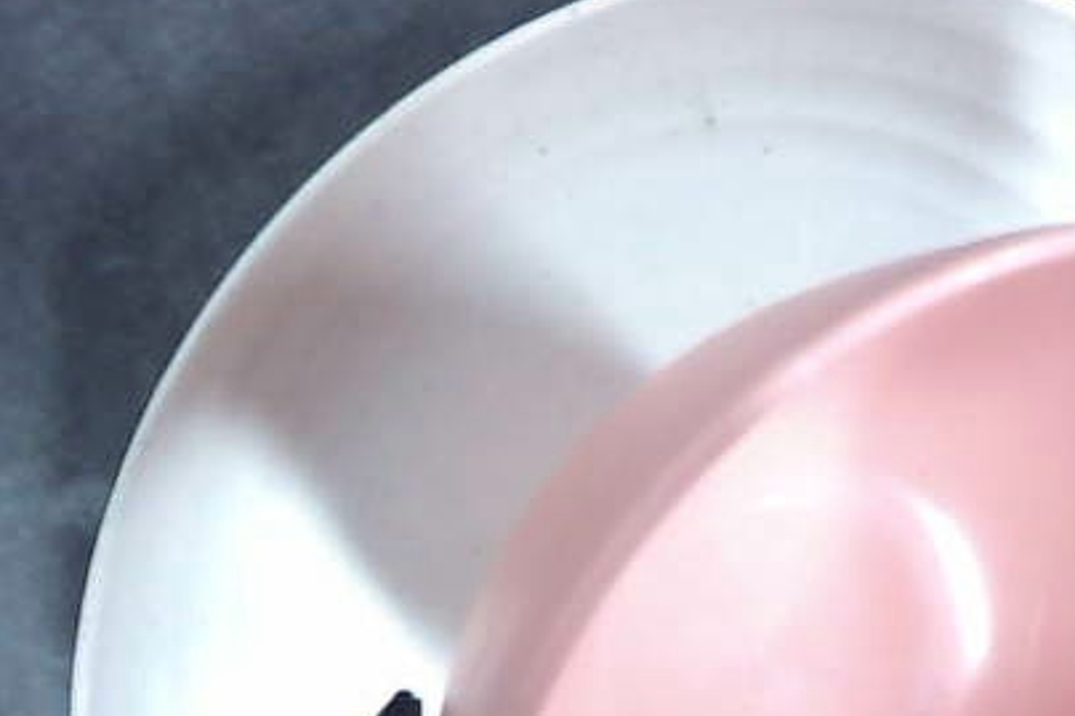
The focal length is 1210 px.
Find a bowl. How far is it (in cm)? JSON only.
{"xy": [882, 621], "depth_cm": 16.1}
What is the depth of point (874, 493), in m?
0.156
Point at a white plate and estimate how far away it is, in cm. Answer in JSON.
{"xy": [709, 139], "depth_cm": 17.3}
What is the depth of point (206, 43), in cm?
17.1
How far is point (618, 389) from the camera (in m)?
0.182
